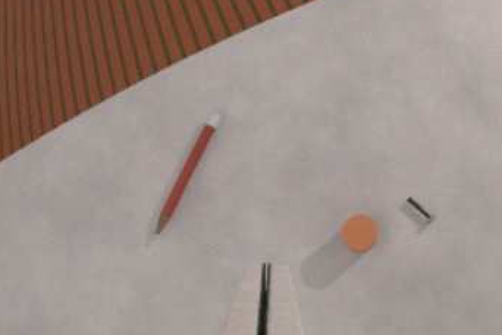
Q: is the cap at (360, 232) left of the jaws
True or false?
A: false
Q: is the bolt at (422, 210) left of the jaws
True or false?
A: false
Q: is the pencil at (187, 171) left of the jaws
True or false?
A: true
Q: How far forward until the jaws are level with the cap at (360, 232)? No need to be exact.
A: approximately 9 cm
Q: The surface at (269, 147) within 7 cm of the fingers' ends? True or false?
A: false
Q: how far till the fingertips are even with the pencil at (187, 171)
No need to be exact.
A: approximately 14 cm
